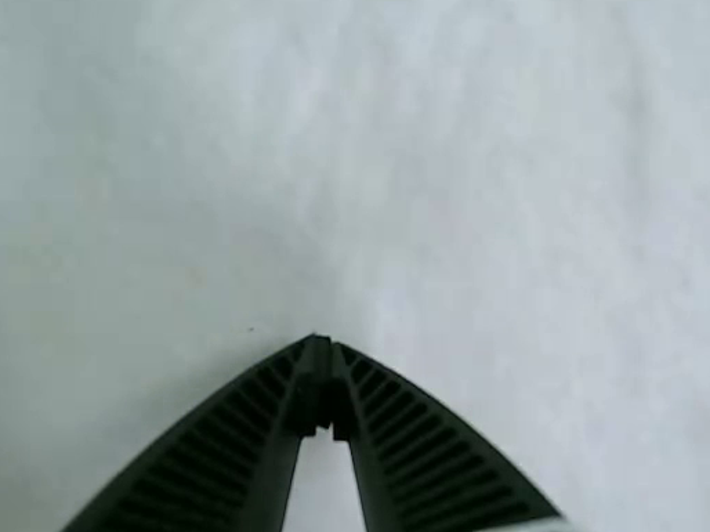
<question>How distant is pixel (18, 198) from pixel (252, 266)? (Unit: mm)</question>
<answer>About 54 mm</answer>
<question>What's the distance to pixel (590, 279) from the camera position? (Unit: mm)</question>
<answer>About 125 mm</answer>
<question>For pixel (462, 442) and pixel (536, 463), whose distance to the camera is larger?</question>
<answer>Pixel (536, 463)</answer>
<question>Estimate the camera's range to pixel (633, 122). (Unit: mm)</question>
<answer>About 123 mm</answer>
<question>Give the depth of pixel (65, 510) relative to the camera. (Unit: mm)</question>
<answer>About 142 mm</answer>
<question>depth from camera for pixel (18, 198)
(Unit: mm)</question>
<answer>About 138 mm</answer>
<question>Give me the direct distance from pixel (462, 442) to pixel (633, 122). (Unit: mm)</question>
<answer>About 72 mm</answer>
